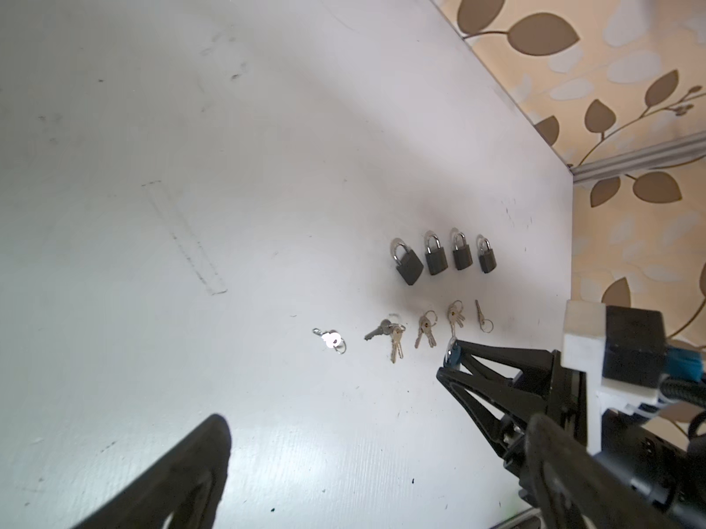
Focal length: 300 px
### From where the camera stands, is pixel x=565, y=124 or pixel x=458, y=252 closer? Reply in plain English.
Pixel x=458, y=252 is nearer.

### is pixel x=348, y=380 further away than 0.53 m from cam
Return a boolean.
False

### Could you work out the distance between pixel x=255, y=382 and pixel x=565, y=124? Report lengths in m. Round it. Reply in plain English.
Best guess: 0.78 m.

### What's the 3D distance pixel x=348, y=380 to pixel x=608, y=292? Report lengths in m. Round it. Reply in plain English.
Somewhere around 0.73 m.

